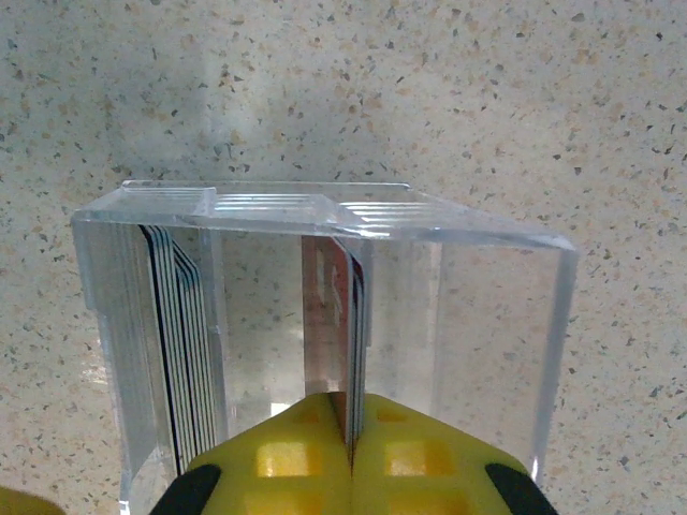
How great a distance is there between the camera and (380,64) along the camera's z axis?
0.127 m

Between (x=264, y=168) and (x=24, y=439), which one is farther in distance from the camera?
(x=24, y=439)

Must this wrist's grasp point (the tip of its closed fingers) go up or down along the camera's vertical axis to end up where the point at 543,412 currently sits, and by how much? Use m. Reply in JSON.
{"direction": "down", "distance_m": 0.023}

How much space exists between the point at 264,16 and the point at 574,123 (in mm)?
102

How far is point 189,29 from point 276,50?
0.026 m

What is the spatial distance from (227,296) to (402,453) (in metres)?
0.093

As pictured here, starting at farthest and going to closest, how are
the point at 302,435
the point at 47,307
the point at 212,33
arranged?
the point at 47,307, the point at 212,33, the point at 302,435

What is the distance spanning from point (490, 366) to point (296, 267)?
3.13 inches

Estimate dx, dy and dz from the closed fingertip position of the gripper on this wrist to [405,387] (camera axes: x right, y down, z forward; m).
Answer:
(0.021, 0.012, 0.064)

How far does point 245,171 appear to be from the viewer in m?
0.136

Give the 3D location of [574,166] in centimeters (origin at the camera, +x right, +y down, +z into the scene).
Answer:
(7.5, -3.1, 13.6)

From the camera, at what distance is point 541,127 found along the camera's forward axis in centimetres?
13.3

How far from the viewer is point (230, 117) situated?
131 millimetres

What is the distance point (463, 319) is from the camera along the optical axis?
0.150 meters

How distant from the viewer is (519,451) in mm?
164

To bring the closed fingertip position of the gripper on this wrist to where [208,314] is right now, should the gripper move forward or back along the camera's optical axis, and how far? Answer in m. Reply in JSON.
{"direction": "forward", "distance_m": 0.046}

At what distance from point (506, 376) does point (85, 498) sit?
175 millimetres

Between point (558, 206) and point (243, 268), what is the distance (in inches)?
4.26

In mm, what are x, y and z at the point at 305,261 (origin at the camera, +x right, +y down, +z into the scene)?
(-13, 0, 140)

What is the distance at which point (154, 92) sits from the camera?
0.129 meters

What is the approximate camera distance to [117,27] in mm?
124

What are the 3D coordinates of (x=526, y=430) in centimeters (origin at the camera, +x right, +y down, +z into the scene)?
(7.0, 6.6, 16.2)

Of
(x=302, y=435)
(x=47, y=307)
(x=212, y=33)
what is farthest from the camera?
(x=47, y=307)

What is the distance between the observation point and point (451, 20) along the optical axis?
0.408ft

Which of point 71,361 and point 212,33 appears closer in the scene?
point 212,33

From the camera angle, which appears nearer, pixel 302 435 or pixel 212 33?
pixel 302 435

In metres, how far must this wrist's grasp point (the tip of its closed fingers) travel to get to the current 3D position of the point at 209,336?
0.068
